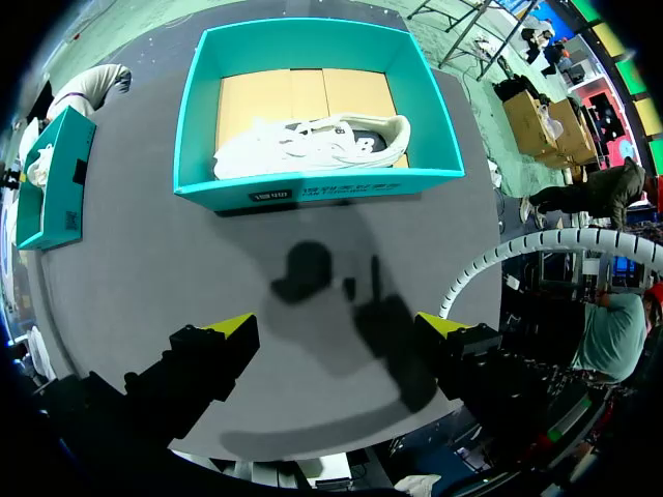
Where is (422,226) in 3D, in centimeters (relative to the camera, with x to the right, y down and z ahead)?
(16.5, -2.3, 39.9)

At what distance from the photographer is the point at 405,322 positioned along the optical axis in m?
0.39

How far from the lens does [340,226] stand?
36.6cm

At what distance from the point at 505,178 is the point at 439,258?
1720 millimetres

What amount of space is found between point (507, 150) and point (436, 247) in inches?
76.91

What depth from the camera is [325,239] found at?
1.183ft

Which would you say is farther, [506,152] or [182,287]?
[506,152]

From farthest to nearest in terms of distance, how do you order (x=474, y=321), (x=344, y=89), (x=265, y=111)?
(x=474, y=321) → (x=344, y=89) → (x=265, y=111)

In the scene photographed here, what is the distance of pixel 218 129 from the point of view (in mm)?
316

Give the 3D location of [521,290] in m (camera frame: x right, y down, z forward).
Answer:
(1.673, 0.471, 1.411)

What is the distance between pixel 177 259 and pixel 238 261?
0.12m

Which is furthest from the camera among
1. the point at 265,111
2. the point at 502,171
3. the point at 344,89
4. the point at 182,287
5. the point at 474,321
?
the point at 502,171

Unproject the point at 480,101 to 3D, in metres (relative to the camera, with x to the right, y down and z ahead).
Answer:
(1.359, -1.287, 1.438)

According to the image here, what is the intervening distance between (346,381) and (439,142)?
0.45 m

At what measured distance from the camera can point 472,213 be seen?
0.43m

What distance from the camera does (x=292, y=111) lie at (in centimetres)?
34.5

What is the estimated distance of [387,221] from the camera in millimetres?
384

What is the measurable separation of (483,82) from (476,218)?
7.559 feet

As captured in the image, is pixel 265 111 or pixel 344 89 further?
pixel 344 89

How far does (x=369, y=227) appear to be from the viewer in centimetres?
37.6

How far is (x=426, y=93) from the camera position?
0.930 ft

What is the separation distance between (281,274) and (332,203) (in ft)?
0.47

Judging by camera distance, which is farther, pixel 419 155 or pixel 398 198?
pixel 398 198
